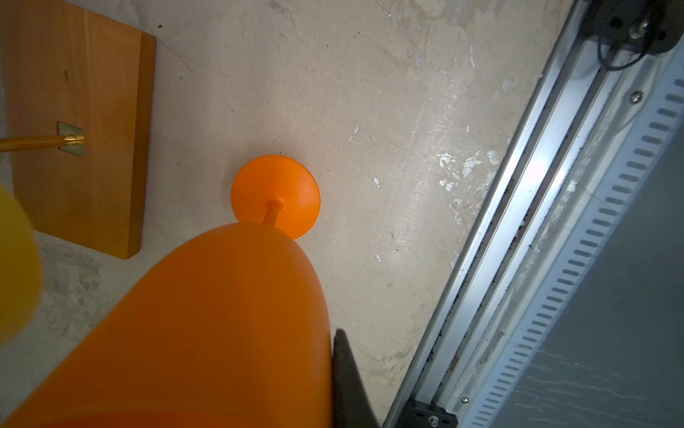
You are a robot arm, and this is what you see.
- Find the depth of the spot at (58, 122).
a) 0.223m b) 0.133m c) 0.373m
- a
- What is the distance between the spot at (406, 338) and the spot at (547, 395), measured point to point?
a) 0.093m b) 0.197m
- b
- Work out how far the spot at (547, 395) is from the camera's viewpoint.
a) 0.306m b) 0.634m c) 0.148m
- a
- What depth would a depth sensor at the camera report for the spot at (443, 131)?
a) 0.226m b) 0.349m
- a
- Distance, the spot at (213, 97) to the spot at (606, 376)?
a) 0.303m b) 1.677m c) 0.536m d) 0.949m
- c
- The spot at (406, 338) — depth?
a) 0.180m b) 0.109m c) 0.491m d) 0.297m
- d
